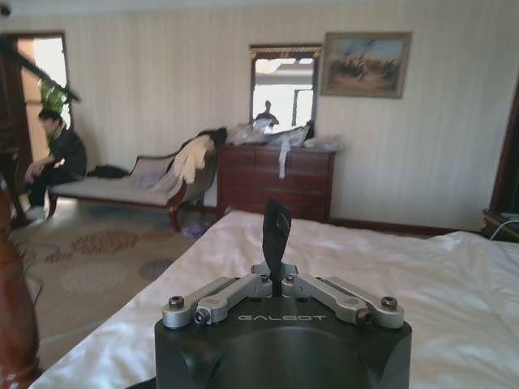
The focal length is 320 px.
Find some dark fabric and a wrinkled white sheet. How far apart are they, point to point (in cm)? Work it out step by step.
Dark fabric: at (53, 176), depth ≈ 341.3 cm
Wrinkled white sheet: at (455, 281), depth ≈ 111.5 cm
Difference across the image ≈ 294.9 cm
Depth difference = 341.3 − 111.5 = 229.8 cm
Straight-line distance = √(difference across the image² + depth difference²) = √(294.9² + 229.8²) = 373.9 cm
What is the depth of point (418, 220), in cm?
339.7
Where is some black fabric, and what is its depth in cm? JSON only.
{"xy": [105, 170], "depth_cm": 391.1}
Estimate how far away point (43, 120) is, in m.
3.303
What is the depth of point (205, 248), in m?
1.312
